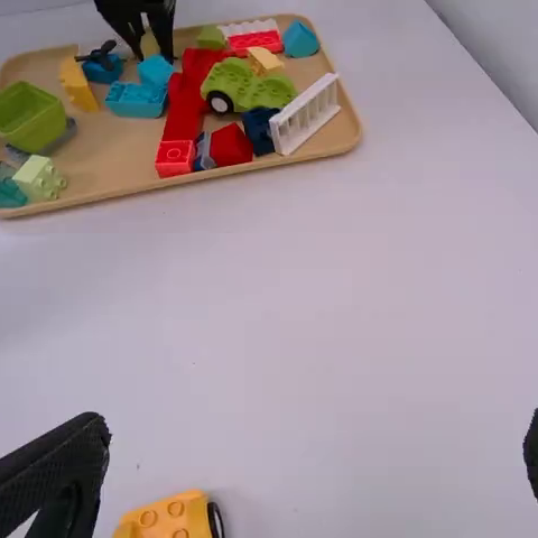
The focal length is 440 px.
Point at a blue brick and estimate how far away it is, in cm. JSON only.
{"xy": [130, 100], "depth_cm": 46.5}
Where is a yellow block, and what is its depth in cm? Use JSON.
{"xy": [73, 79], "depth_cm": 46.3}
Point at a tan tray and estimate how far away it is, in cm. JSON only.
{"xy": [105, 163], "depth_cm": 44.1}
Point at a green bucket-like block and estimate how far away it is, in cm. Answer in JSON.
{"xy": [22, 114], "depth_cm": 44.6}
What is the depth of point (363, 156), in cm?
44.8
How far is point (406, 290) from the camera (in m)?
0.364
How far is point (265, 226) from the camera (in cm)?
40.0
